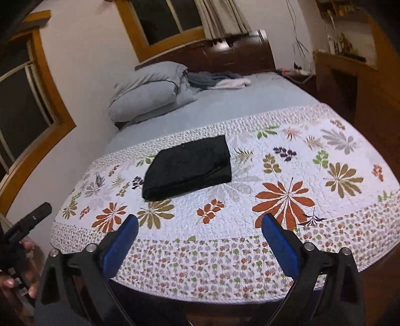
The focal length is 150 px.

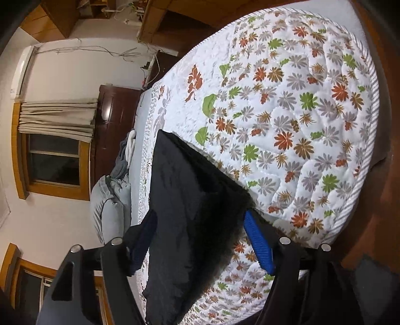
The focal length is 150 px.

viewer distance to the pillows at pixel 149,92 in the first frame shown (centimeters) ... 113.8
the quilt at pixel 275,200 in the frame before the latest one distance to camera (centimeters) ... 37.1
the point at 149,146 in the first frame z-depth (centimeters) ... 90.2
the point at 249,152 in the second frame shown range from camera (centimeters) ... 13.4
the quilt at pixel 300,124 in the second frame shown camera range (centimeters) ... 9.6
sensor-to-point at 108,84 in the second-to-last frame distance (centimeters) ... 180.1
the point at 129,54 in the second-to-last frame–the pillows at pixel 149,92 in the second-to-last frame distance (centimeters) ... 130.1
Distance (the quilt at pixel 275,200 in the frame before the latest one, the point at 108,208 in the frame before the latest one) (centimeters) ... 63.0
